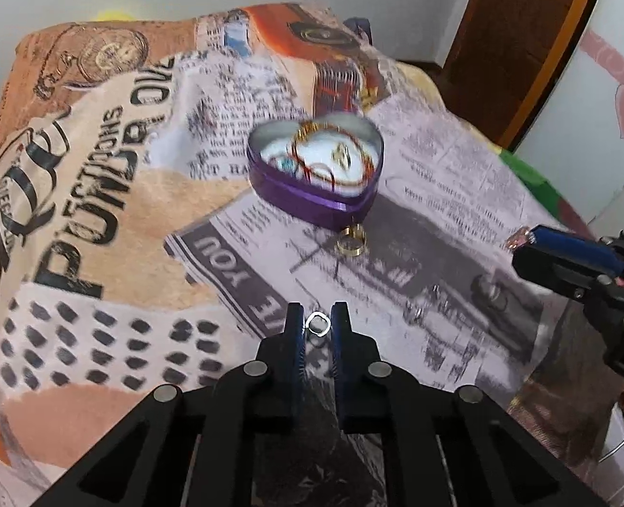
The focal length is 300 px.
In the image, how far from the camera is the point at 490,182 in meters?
0.23

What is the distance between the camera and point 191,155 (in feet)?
0.67

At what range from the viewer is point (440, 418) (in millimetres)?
62

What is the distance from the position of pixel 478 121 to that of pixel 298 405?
207.3 cm

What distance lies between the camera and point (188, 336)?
4.87 inches

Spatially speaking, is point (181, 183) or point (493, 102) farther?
point (493, 102)

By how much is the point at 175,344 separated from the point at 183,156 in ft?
0.47

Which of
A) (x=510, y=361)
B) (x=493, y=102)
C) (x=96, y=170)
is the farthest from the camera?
(x=493, y=102)

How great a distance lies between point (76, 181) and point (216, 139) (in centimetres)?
12.3

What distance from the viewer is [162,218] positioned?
0.17 m

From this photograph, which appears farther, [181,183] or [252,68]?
[252,68]

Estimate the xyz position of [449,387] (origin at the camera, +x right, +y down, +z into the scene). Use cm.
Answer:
(6.9, 7.0, 12.9)

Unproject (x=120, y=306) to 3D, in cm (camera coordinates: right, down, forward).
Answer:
(-9.3, 2.7, 12.1)

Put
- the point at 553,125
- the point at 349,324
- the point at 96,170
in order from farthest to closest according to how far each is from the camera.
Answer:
the point at 553,125 > the point at 96,170 > the point at 349,324

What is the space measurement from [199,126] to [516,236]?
0.24m

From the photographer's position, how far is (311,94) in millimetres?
273

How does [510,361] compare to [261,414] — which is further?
[510,361]

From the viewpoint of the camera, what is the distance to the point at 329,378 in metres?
0.13

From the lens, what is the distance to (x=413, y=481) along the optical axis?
0.140 feet

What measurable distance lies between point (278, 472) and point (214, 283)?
101 mm

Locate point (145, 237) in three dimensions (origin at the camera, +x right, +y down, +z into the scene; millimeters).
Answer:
(-99, -8, 156)

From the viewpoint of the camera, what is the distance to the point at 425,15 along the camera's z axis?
1.32 m

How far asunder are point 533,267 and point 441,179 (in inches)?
5.58
